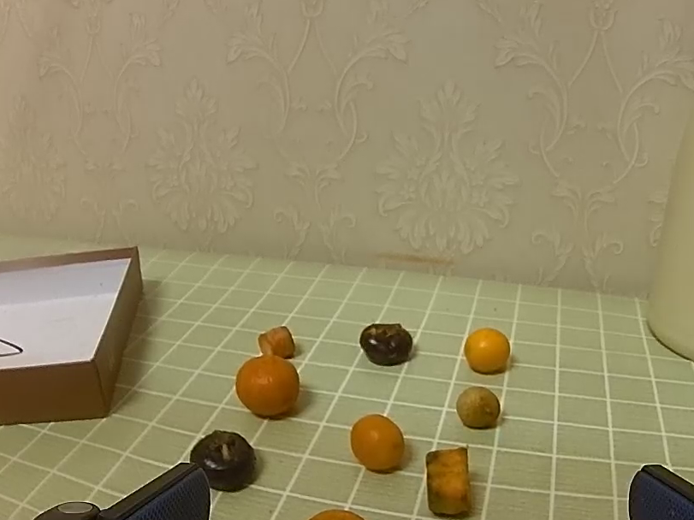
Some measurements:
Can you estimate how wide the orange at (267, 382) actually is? roughly 4.3 centimeters
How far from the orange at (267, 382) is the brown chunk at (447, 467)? roughly 13.8 centimeters
